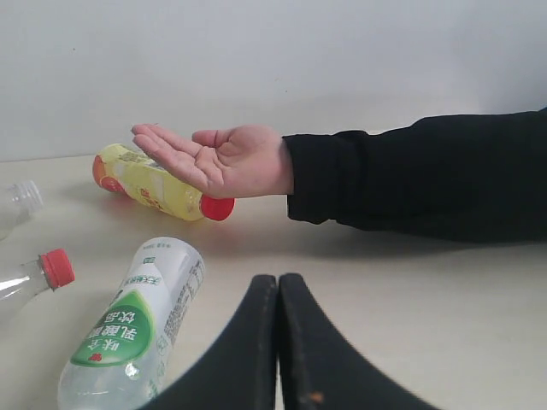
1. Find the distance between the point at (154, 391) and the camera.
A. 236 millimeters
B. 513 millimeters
A
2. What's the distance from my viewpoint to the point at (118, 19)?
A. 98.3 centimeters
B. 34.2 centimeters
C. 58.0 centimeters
C
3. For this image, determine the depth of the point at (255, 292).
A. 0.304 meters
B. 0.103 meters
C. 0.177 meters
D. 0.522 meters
B
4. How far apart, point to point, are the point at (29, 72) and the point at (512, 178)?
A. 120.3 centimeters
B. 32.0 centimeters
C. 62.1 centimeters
C
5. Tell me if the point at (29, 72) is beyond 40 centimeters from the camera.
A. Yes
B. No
A
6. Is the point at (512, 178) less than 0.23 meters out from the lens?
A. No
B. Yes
A
